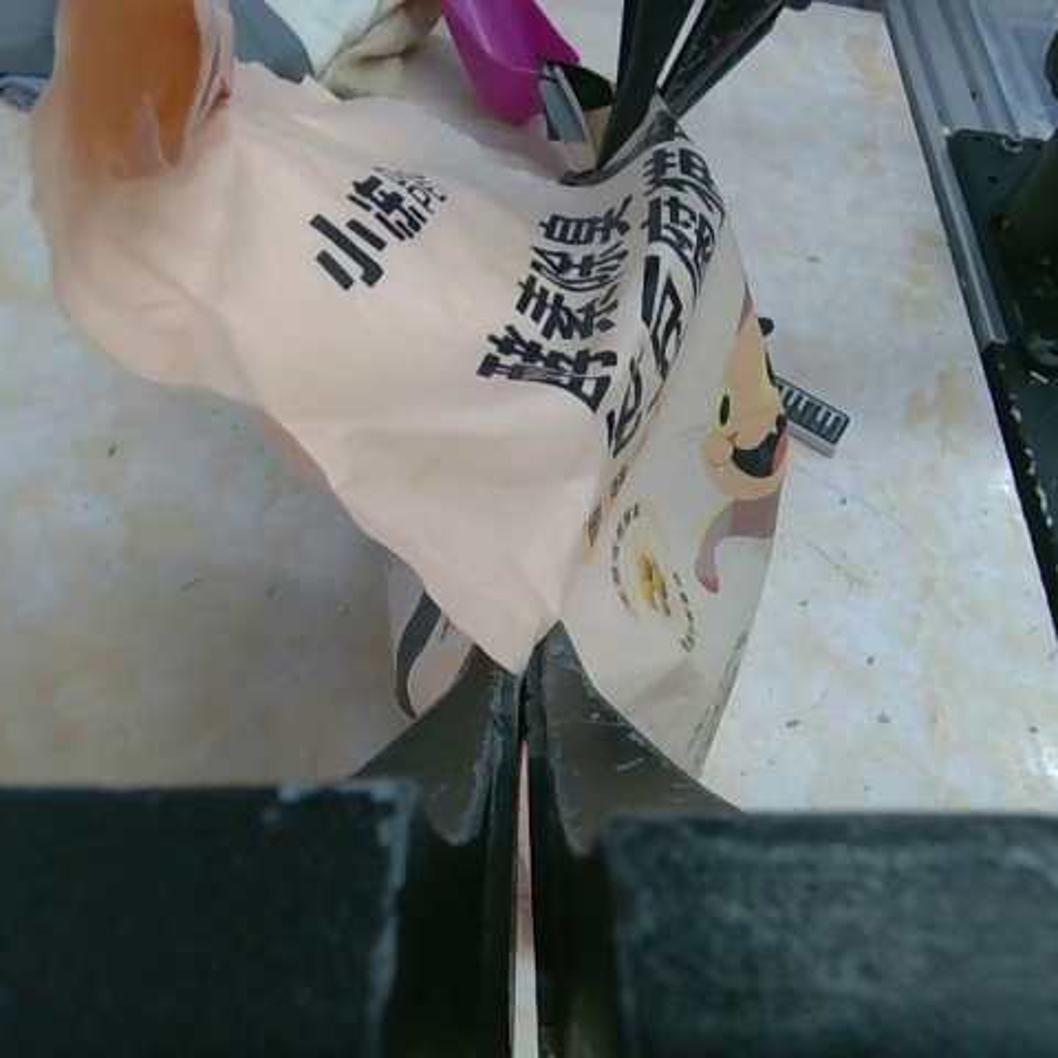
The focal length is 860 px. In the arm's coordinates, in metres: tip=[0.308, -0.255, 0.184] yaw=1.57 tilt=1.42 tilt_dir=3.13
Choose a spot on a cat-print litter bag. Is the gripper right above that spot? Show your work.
Cat-print litter bag: at (508, 358)
Spot straight below the gripper: (528, 641)
Gap right in the image ≈ -0.004 m
Gap up in the image ≈ 0.034 m
Image right, in the arm's axes = (cos(yaw), sin(yaw)) = (cos(1.57), sin(1.57)) = (0.001, 1.000)
Image up, in the arm's axes = (-sin(yaw), cos(yaw)) = (-1.000, 0.001)
Move = gap right · image right + gap up · image up = -0.004 · (0.001, 1.000) + 0.034 · (-1.000, 0.001) = (-0.034, -0.004) m
New position = tip + move = (0.308, -0.255) + (-0.034, -0.004) = (0.274, -0.259) m
Length of the move = √((-0.034)² + (-0.004)²) = 0.034 m
Lined up (within 0.02 m)? 0.034 ≥ 0.02, so no
